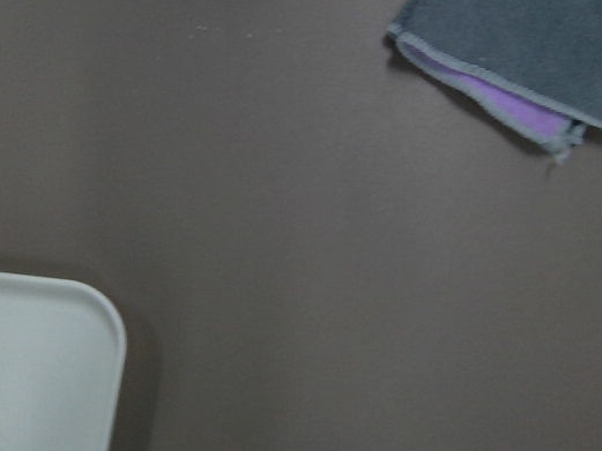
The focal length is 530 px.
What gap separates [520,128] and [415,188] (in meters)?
0.066

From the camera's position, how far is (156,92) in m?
0.300

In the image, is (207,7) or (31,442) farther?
(207,7)

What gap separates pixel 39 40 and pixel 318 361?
0.239m

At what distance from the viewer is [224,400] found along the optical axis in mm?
279

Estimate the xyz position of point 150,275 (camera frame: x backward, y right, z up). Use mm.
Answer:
(-287, -80, -26)

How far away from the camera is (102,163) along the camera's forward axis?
29.5 cm

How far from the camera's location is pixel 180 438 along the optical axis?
0.276m

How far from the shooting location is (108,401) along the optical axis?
0.277 meters

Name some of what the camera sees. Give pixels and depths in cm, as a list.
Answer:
- grey cloth [536, 21]: 29.3 cm

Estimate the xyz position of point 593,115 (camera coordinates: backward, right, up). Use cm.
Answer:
(-28.9, 16.0, 6.0)

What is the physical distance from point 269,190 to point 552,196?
155 mm

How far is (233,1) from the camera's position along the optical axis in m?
0.306

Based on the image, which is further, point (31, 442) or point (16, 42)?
point (16, 42)

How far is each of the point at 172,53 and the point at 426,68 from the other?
14.4cm

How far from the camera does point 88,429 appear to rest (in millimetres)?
276

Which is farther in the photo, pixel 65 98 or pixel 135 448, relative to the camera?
pixel 65 98

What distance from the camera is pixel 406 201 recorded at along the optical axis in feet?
0.954
